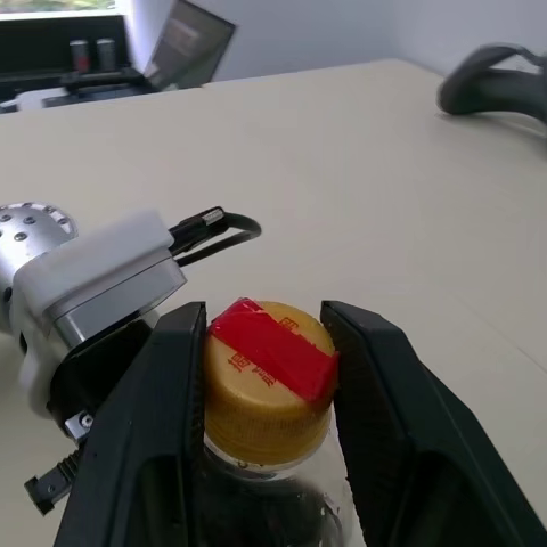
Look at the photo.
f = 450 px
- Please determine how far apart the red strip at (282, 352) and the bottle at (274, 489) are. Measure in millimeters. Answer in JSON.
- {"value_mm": 37}
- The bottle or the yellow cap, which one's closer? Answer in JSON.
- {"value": "yellow cap"}
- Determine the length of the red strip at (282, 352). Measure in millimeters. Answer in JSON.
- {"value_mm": 25}
